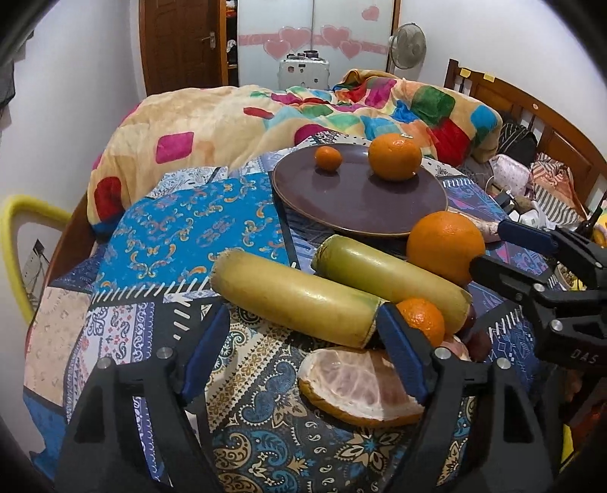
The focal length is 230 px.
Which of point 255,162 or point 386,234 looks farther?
point 255,162

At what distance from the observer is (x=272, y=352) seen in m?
0.132

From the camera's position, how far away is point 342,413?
0.090 metres

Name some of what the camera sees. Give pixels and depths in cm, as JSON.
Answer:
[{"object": "yellow-green stalk", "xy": [299, 299], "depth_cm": 12.6}, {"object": "patterned bedspread", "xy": [189, 227], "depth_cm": 20.8}]

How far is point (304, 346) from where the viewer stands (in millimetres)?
135

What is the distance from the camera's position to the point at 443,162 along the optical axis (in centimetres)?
52.8

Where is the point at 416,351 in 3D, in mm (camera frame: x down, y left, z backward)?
(40, -41, -73)

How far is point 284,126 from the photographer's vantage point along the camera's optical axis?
41.4 cm

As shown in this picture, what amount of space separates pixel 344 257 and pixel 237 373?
9.9cm

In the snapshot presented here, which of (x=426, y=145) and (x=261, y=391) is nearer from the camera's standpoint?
(x=261, y=391)

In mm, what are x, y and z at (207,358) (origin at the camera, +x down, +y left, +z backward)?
(44, 38, -77)

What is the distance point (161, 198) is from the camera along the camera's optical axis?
243 mm

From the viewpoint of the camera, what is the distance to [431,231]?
0.138m

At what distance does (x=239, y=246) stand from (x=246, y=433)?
14.4 centimetres

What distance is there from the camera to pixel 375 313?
0.118 m

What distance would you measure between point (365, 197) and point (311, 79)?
1.563m

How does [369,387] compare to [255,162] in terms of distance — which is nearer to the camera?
[369,387]

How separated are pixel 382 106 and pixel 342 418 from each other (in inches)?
35.73
